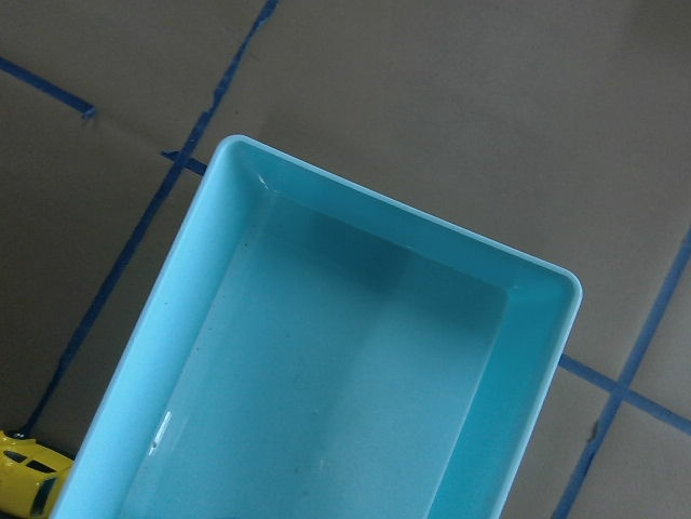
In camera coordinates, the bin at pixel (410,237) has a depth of 38.0 centimetres.
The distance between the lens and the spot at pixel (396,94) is 43.2 centimetres.
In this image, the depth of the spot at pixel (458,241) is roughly 34.3 centimetres.
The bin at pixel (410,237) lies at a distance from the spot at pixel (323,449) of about 18.2 centimetres.
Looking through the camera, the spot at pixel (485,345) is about 40.7 centimetres away.
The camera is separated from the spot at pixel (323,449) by 39.9 centimetres.
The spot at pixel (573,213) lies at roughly 41.7 centimetres from the camera.
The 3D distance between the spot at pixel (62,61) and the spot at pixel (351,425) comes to 40.5 centimetres.
